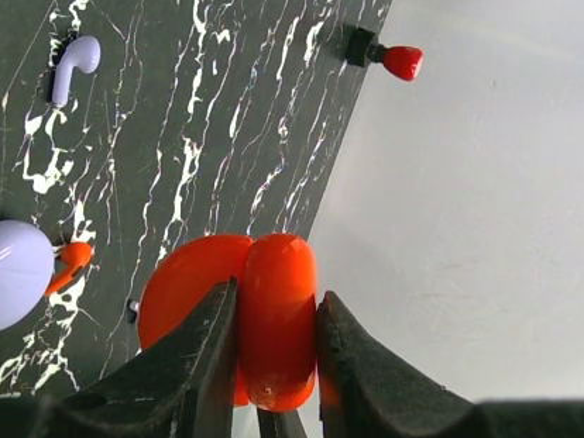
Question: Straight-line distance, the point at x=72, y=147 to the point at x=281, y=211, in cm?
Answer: 37 cm

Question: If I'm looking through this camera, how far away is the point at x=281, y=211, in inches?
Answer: 24 in

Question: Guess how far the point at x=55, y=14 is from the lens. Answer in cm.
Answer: 22 cm

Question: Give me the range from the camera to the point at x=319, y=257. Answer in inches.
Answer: 32 in

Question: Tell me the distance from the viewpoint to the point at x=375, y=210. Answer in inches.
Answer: 31 in

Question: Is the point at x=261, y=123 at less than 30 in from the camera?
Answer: yes

